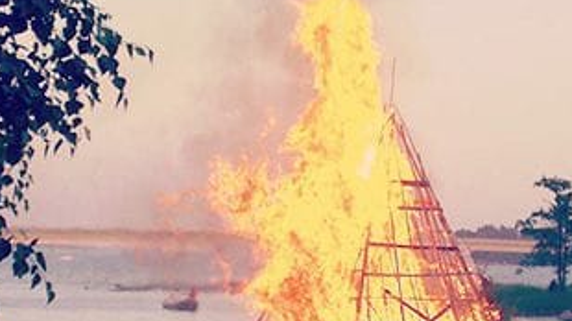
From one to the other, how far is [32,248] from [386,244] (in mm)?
31376

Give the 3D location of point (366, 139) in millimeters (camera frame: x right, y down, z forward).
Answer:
(1697, -448, 38998)

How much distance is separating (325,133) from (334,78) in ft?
4.00

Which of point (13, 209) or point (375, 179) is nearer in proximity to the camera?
point (13, 209)

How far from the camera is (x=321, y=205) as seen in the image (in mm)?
39481

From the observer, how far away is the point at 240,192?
38.4m

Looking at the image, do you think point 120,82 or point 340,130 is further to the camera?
point 340,130

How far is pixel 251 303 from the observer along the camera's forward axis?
38.9 meters

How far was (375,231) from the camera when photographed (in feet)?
133

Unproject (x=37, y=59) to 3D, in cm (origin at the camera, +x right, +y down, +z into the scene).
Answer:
(-122, -49, 909)

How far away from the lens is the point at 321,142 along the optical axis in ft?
127

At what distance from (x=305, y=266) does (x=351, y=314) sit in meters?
1.46

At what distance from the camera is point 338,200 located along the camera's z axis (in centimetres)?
3942

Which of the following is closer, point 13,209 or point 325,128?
point 13,209

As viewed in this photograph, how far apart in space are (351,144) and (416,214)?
335cm

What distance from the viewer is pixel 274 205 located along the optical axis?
38.9 meters

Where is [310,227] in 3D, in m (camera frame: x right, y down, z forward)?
(0.53, 1.44, 39.44)

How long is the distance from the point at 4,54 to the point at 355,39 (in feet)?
97.8

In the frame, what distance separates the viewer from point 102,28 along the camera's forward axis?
918 cm

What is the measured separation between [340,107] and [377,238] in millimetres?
3771

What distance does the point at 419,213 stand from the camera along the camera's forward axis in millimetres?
41033
